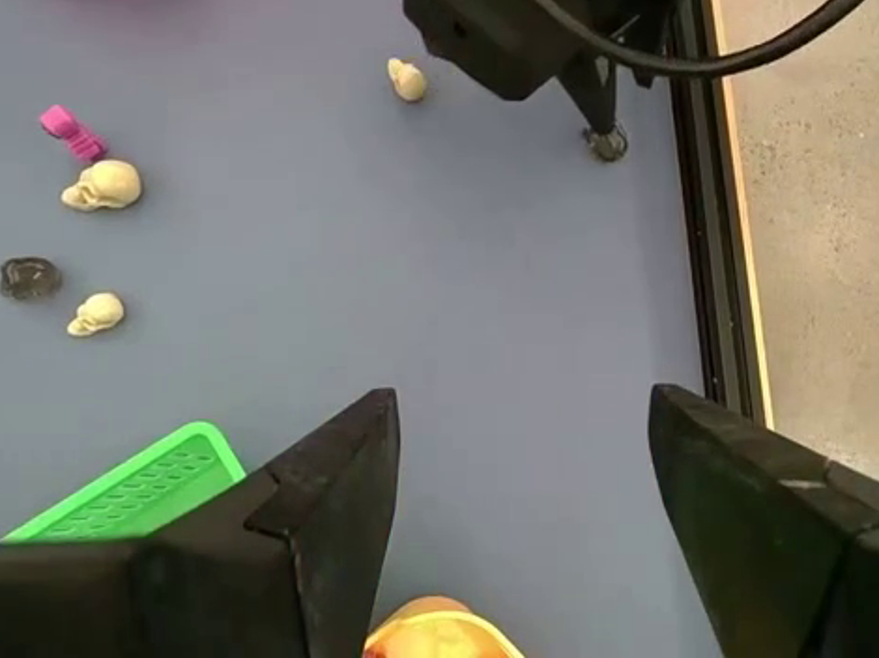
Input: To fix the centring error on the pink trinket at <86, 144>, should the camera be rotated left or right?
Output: Left.
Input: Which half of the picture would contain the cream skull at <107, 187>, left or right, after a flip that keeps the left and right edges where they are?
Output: Left.
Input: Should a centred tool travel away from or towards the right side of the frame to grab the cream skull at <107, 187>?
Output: Away from.
